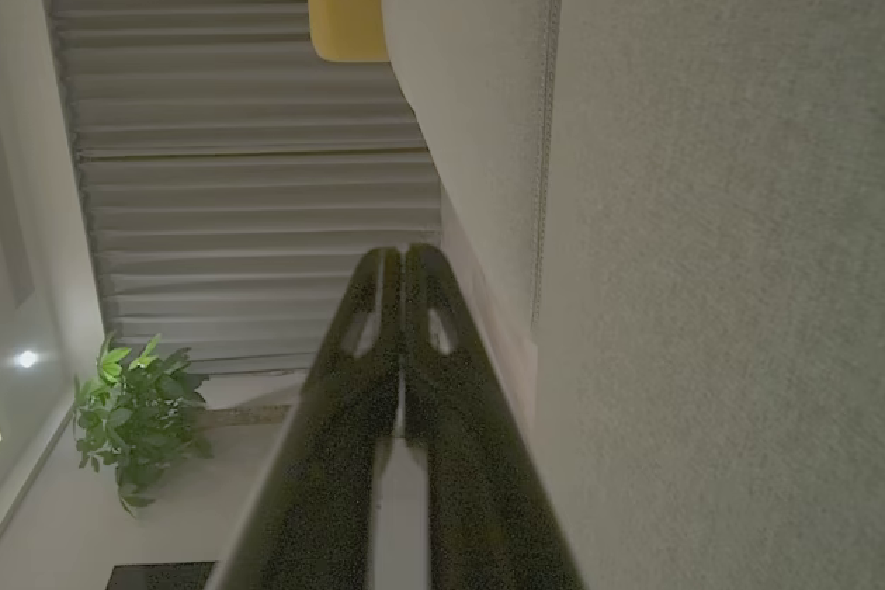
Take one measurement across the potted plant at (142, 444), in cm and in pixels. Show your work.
Actual size ≈ 76.8 cm
Edges: (136, 348), (146, 504)
Size in pixels = sqrt((146 - 136)^2 + (504 - 348)^2) = 156 px
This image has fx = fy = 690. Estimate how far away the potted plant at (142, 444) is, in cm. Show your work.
Depth = focal length * actual size / size in pixels = 690 * 76.8 / 156 = 339.7 cm
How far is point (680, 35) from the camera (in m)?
0.23
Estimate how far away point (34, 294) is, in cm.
386.7
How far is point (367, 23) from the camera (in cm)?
284.3
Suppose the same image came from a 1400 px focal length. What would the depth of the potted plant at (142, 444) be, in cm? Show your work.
Depth = focal length * actual size / size in pixels = 1400 * 76.8 / 156 = 689.2 cm
